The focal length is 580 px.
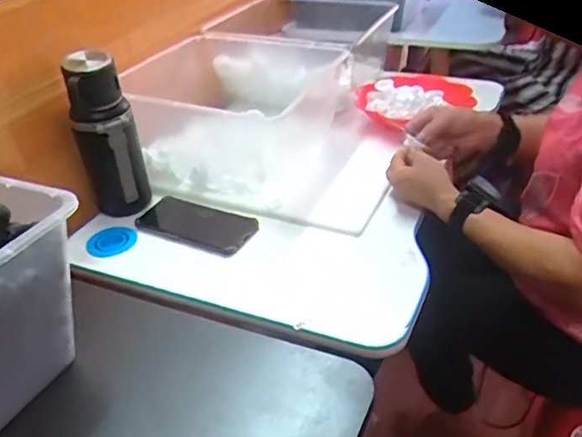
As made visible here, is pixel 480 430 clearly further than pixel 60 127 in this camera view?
Yes

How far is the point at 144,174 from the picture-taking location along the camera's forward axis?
2.757ft

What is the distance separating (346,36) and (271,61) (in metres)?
0.196

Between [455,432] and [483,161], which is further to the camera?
[455,432]

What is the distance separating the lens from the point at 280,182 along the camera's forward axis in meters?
0.813

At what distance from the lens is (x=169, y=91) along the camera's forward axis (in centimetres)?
104.0

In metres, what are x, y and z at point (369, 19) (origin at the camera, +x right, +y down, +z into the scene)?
(0.135, -0.342, 0.998)

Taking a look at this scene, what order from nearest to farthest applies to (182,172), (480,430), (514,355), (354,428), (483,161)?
(354,428)
(514,355)
(182,172)
(483,161)
(480,430)

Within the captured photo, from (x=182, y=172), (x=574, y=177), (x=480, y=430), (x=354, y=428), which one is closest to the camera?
(x=354, y=428)

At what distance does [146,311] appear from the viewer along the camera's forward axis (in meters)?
0.529

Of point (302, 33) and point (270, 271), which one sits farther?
point (302, 33)

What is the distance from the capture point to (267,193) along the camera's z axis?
0.810m

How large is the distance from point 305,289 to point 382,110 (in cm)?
31.4

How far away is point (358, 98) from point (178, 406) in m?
0.665

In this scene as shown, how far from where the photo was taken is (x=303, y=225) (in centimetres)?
78.0

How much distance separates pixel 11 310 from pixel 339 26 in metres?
0.863

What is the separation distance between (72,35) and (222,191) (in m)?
0.288

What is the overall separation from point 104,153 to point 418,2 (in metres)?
0.768

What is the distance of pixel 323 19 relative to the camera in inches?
44.57

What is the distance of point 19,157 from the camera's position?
0.814 m

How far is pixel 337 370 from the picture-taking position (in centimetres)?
45.0

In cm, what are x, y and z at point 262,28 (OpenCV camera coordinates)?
(-6.0, -39.9, 121.8)

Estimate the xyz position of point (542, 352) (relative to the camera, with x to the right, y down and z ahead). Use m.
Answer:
(0.317, 0.169, 0.729)
